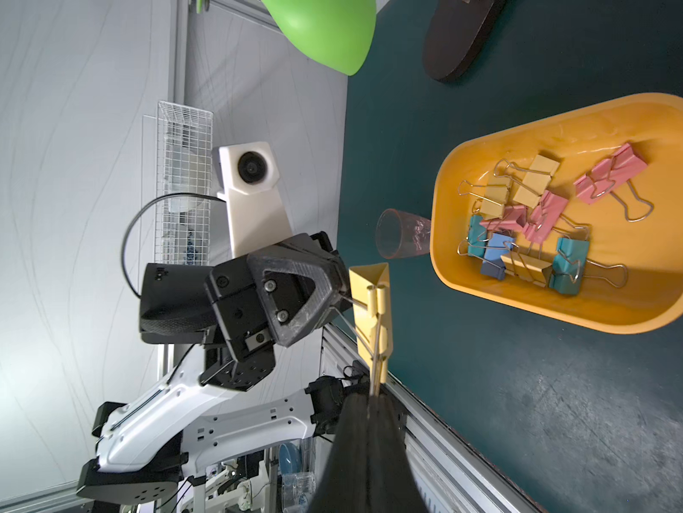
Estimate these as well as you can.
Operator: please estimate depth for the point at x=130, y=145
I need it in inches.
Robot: 23.5 inches
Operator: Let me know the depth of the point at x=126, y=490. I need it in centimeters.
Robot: 39.0 centimeters
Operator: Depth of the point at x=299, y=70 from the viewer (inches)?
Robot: 28.5 inches
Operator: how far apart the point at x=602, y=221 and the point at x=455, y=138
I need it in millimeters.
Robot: 229 millimeters
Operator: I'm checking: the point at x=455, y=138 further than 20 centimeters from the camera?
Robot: yes
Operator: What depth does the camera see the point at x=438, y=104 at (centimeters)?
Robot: 45.9 centimeters
